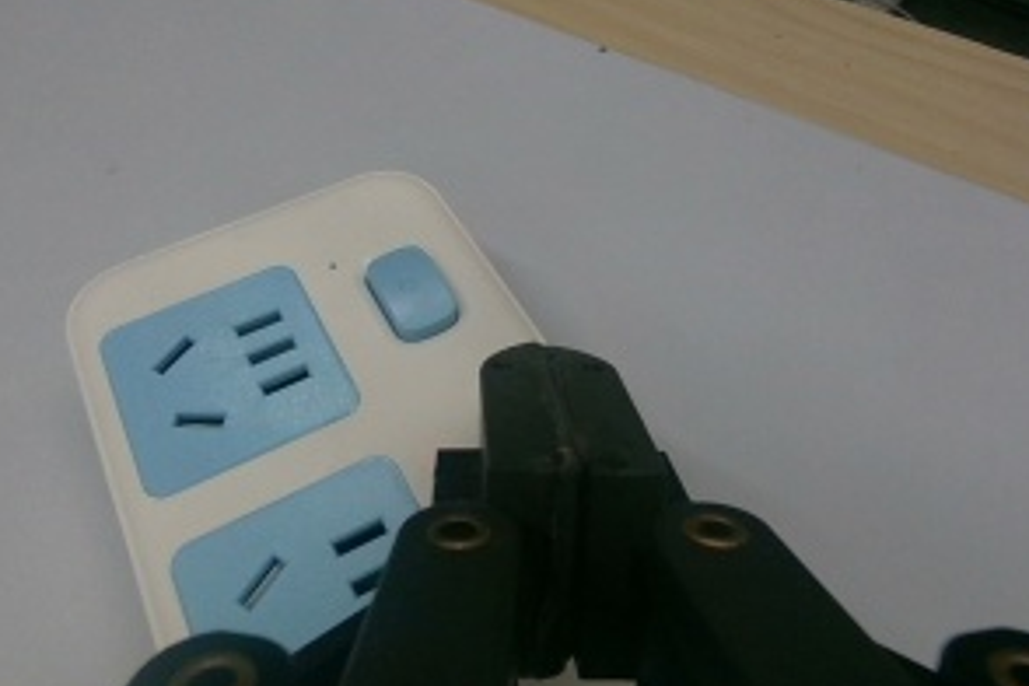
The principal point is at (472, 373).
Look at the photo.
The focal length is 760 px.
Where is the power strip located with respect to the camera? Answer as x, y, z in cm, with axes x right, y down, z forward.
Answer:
-3.2, 0.8, 11.5
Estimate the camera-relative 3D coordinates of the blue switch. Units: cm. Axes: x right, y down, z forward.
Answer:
-1.0, -1.4, 12.7
